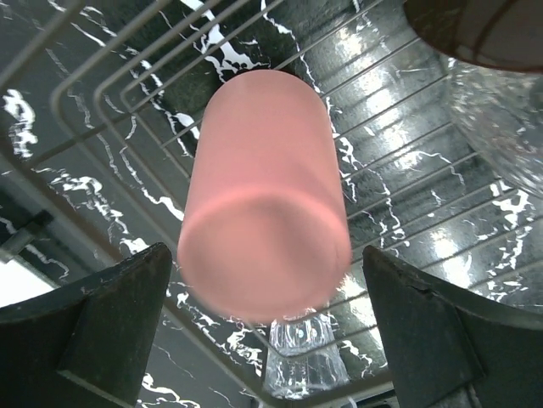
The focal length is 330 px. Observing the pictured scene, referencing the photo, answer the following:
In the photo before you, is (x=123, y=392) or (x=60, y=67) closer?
(x=123, y=392)

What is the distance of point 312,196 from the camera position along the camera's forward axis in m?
0.10

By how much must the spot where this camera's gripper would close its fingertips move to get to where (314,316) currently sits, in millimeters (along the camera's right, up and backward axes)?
(45, -94, -192)

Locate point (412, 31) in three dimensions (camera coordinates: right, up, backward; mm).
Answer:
(91, 113, -212)

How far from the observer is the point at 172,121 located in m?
0.24

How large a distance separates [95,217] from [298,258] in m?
0.24

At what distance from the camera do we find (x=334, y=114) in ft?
0.79

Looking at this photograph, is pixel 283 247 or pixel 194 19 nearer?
pixel 283 247

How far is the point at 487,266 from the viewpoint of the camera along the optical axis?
0.31 meters

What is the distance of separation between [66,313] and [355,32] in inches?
8.64

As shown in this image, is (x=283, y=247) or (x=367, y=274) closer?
(x=283, y=247)

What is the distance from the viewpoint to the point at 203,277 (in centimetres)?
11.6

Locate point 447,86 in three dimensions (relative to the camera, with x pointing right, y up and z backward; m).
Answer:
(0.122, 0.084, -0.229)

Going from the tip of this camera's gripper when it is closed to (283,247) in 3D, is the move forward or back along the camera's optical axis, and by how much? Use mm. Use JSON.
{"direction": "back", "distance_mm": 39}

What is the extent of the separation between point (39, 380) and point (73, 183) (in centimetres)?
24.2

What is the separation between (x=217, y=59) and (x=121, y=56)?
0.07 meters

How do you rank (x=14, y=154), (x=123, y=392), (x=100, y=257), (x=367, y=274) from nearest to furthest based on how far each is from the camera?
(x=123, y=392), (x=367, y=274), (x=14, y=154), (x=100, y=257)

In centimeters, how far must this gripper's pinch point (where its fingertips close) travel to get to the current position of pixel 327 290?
3.8

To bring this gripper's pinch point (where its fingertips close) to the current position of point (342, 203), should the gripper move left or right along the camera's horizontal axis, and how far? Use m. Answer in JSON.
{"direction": "right", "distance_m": 0.027}

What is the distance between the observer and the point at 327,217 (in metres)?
0.10

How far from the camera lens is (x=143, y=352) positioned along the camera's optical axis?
0.12 meters

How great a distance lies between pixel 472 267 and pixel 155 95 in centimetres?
31.3

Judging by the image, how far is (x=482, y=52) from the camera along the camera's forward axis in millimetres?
122

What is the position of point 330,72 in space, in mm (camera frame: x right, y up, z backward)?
(39, 92, -225)

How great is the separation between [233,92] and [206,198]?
0.09 metres

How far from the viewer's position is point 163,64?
223 millimetres

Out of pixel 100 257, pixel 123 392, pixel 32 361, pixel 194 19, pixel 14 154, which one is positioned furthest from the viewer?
pixel 100 257
